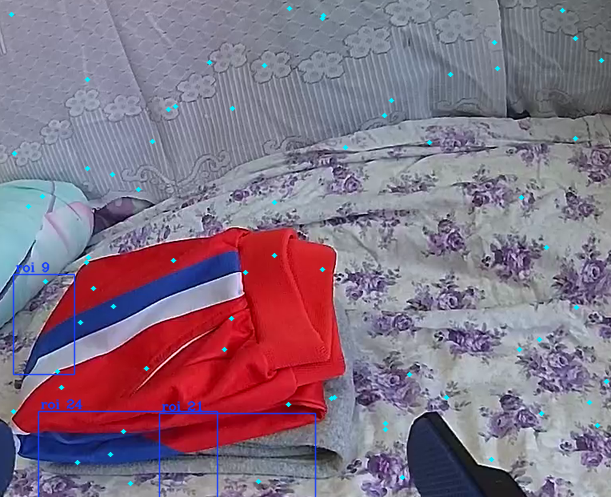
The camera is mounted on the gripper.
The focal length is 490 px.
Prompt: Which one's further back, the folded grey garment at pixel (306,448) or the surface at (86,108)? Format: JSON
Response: {"result": "surface at (86,108)"}

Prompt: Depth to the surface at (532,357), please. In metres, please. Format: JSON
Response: {"result_m": 0.389}

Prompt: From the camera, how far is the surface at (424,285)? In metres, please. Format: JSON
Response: {"result_m": 0.483}

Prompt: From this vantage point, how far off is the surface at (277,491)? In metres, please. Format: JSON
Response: {"result_m": 0.287}

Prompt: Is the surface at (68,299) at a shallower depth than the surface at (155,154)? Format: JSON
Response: {"result": true}

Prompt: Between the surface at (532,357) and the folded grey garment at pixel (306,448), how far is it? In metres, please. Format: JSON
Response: {"result_m": 0.213}

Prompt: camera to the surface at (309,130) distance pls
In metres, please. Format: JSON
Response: {"result_m": 0.585}

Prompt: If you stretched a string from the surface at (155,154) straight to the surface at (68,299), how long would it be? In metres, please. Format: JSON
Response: {"result_m": 0.324}

